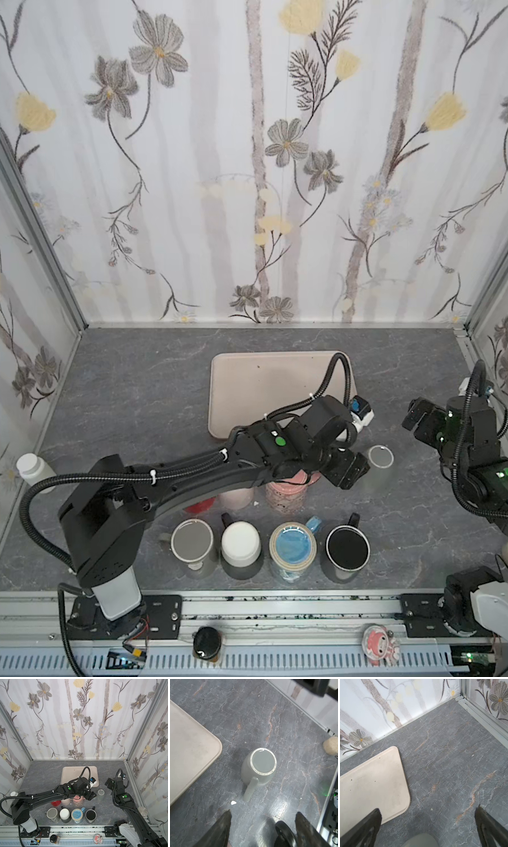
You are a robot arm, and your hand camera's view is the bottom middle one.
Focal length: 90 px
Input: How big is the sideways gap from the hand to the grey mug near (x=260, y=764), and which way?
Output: 0.2 centimetres left
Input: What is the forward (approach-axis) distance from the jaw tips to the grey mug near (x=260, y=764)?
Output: 9.2 centimetres
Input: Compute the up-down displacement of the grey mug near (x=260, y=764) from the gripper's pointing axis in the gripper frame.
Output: 0.5 centimetres up
